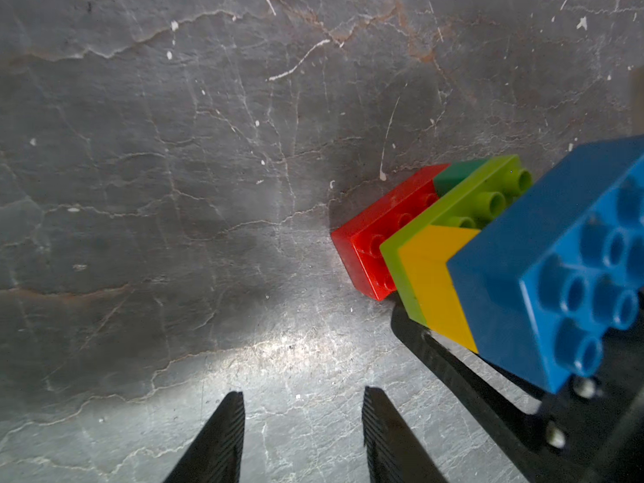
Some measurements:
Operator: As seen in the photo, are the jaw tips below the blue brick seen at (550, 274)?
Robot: Yes
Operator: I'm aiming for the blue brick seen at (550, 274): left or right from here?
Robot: Right
